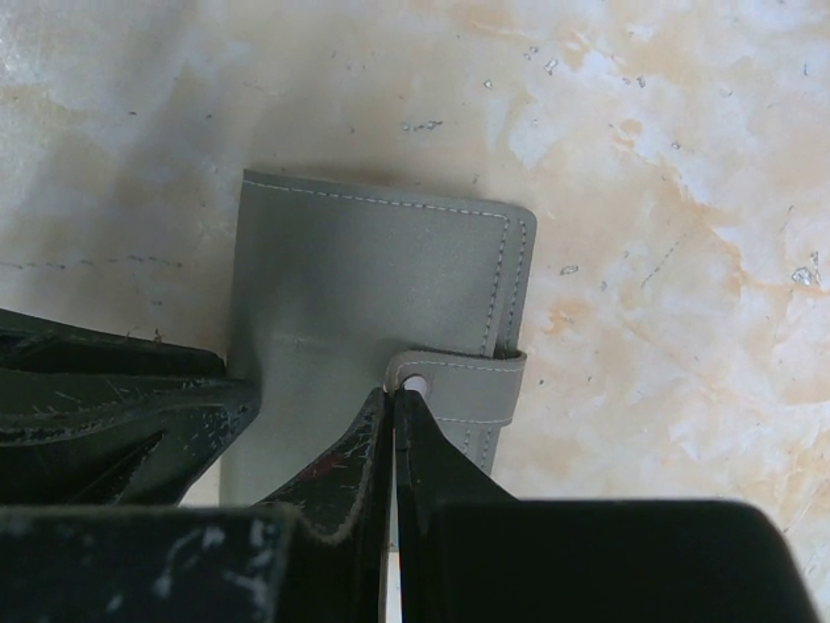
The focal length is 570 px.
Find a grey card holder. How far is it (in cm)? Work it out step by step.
Location: (382, 270)
Endpoints: (229, 336), (523, 362)
Apparent span = sqrt((523 - 229)**2 + (362 - 336)**2) = 295 px
True span ~ 8.3 cm
Distance = focal length * true span / apparent span = 570 * 8.3 / 295 = 16.0 cm
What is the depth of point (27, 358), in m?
0.103
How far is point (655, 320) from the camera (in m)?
0.186
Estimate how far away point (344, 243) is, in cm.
15.0
